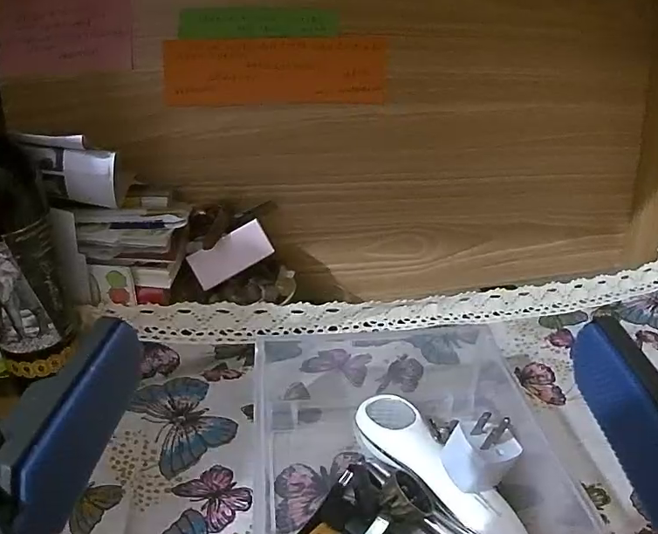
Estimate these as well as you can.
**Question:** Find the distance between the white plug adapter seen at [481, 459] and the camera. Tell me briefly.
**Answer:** I'd say 0.276 metres.

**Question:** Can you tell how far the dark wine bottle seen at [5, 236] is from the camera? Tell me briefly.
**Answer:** Its depth is about 0.302 metres.

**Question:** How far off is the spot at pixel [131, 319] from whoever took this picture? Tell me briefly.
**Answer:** Close to 0.422 metres.

